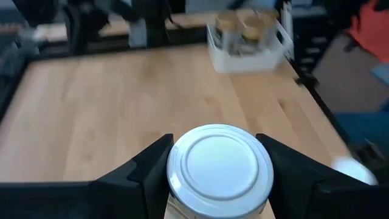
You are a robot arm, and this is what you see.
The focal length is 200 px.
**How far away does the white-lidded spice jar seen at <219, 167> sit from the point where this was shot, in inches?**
Estimated at 3.1 inches.

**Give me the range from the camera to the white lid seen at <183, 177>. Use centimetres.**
Close to 7.8 centimetres.

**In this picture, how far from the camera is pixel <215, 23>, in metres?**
Its depth is about 0.492 metres.

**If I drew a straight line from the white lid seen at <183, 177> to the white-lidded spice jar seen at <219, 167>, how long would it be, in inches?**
Around 0.6 inches, point to point.

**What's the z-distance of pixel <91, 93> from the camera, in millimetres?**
About 480 millimetres.

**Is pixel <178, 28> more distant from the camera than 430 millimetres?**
yes

